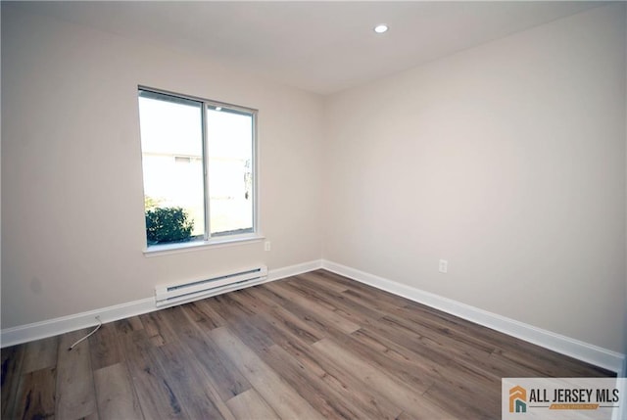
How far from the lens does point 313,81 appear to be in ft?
11.1

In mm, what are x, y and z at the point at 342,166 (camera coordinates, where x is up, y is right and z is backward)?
(603, 404, -3795)

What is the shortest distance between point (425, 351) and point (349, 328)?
640 mm

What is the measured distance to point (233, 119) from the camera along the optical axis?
10.8 feet

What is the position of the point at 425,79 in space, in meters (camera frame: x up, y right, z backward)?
(1.34, 1.16, -2.80)

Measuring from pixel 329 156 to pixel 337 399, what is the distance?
305 cm

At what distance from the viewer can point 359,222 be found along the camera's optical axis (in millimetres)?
3623

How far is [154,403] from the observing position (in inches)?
61.7

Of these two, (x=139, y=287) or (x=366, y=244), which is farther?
(x=366, y=244)

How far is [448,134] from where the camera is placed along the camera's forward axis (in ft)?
8.73

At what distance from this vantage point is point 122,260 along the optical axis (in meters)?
2.53

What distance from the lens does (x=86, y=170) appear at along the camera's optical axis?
2.31 meters

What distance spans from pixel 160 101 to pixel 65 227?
56.9 inches

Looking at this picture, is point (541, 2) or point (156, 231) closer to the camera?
point (541, 2)

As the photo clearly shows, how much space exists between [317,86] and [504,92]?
211 cm

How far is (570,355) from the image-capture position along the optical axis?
204 centimetres

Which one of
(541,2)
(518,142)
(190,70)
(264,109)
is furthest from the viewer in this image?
(264,109)

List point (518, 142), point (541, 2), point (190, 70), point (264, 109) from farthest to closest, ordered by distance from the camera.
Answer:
point (264, 109), point (190, 70), point (518, 142), point (541, 2)

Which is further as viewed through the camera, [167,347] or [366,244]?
[366,244]

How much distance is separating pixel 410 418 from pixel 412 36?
2765 mm

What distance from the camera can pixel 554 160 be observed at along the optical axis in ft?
6.81

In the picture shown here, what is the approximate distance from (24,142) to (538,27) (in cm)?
404

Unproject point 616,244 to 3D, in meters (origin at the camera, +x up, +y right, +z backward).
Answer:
(-0.24, 2.08, -1.86)
